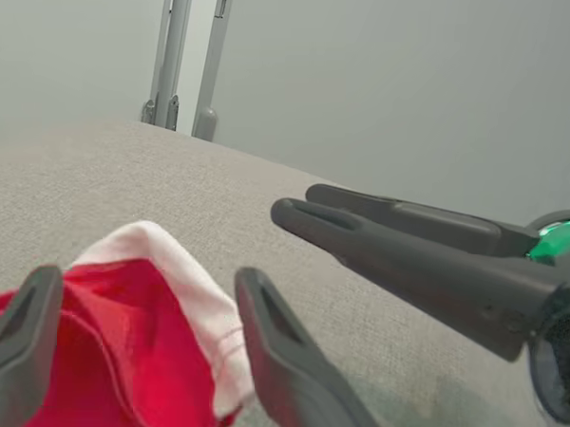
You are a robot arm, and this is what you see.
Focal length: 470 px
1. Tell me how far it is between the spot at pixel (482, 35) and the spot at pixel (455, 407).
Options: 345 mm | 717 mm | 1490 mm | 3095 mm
717 mm
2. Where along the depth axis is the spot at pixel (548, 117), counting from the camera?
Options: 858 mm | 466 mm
858 mm
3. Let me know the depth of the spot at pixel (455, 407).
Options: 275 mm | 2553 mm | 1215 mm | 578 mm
275 mm
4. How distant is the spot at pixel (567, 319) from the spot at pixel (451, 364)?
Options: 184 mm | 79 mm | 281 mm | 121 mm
184 mm
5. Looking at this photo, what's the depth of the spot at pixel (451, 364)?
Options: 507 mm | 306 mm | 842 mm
306 mm
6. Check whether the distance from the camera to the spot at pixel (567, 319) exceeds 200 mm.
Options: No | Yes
No
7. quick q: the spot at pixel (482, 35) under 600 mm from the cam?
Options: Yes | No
No
